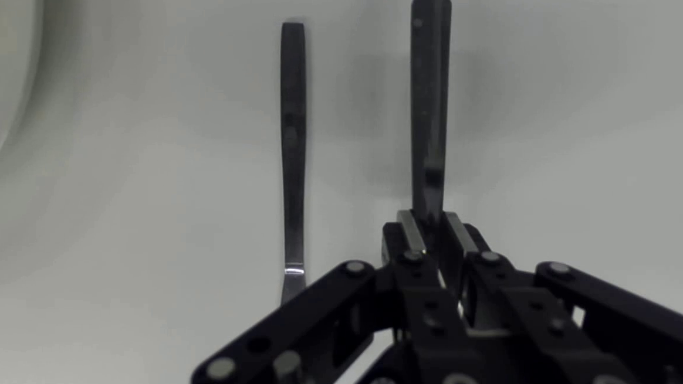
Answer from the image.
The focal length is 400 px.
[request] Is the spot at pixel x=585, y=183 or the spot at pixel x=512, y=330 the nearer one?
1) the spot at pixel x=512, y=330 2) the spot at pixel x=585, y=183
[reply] 1
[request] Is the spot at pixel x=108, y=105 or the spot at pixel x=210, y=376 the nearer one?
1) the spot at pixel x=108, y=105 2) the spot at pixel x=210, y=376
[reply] 2
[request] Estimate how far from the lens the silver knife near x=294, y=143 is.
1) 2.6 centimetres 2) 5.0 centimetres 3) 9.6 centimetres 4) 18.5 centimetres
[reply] 4
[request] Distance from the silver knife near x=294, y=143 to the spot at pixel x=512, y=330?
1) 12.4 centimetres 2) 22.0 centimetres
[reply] 1
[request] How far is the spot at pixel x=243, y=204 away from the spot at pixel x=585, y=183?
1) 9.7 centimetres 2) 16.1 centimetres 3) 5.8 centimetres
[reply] 2
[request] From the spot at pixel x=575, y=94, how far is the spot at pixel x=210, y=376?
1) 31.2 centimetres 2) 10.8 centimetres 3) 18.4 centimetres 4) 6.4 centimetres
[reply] 3
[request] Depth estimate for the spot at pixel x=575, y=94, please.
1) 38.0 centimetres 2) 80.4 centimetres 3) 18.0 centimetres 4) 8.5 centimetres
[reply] 3
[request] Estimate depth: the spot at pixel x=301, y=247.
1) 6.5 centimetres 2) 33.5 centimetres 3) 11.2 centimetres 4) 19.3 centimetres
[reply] 4
